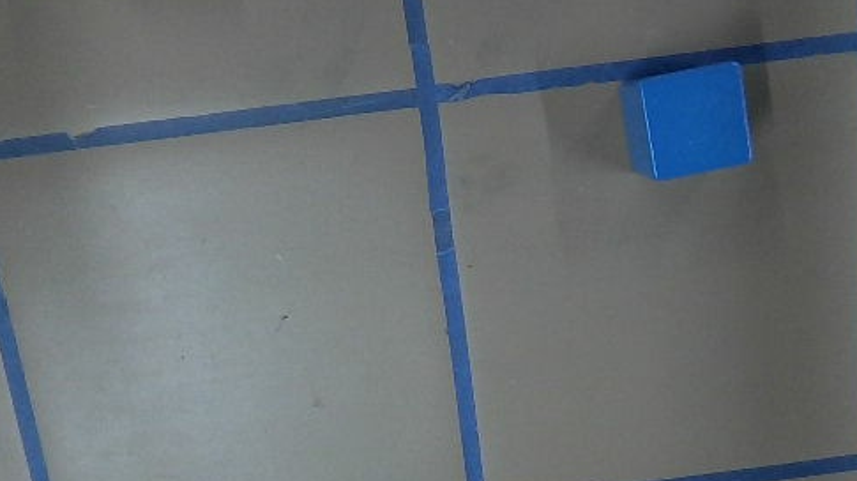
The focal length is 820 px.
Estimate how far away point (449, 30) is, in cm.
42.7
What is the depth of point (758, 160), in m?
0.446
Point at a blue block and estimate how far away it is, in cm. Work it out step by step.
Position in the image: (686, 117)
Edges: (627, 134), (745, 111)
Size in the image = √((745 - 627)² + (134 - 111)²) = 120 px
Actual size ≈ 5.9 cm
Distance = focal length × actual size / size in the image = 820 × 5.9 / 120 = 40.3 cm
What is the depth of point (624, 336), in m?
0.464
